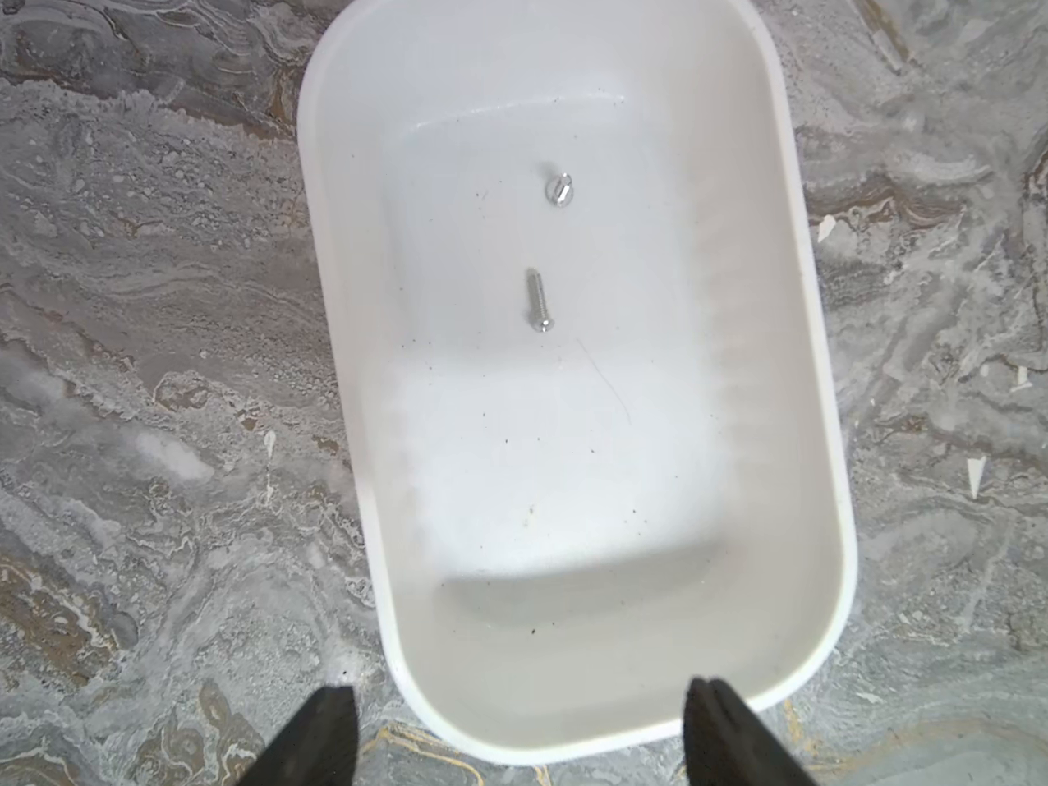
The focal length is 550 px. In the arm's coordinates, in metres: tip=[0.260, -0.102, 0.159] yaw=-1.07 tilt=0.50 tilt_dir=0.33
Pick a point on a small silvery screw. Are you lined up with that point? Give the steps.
Small silvery screw: at (558, 190)
Going straight down, the gripper lands at: (489, 522)
Error right in the image ≈ 0.029 m
Error up in the image ≈ 0.132 m
Image right, in the arm's axes = (cos(yaw), sin(yaw)) = (cos(-1.07), sin(-1.07)) = (0.480, -0.877)
Image up, in the arm's axes = (-sin(yaw), cos(yaw)) = (0.877, 0.480)
Move = error right * image right + error up * image up = 0.029 * (0.480, -0.877) + 0.132 * (0.877, 0.480) = (0.130, 0.038) m
Goal = tip + move = (0.260, -0.102) + (0.130, 0.038) = (0.390, -0.064) m
Distance to move = sqrt(0.130^2 + 0.038^2) = 0.135 m
Lined up (within 0.02 m)? 0.135 >= 0.02, so no
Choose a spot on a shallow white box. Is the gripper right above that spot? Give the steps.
Shallow white box: at (602, 471)
Going straight down, the gripper lands at: (489, 522)
Error right in the image ≈ 0.049 m
Error up in the image ≈ 0.020 m
Image right, in the arm's axes = (cos(yaw), sin(yaw)) = (cos(-1.07), sin(-1.07)) = (0.480, -0.877)
Image up, in the arm's axes = (-sin(yaw), cos(yaw)) = (0.877, 0.480)
Move = error right * image right + error up * image up = 0.049 * (0.480, -0.877) + 0.020 * (0.877, 0.480) = (0.041, -0.033) m
Goal = tip + move = (0.260, -0.102) + (0.041, -0.033) = (0.301, -0.135) m
Distance to move = sqrt(0.041^2 + (-0.033)^2) = 0.053 m
Lined up (within 0.02 m)? 0.053 >= 0.02, so no
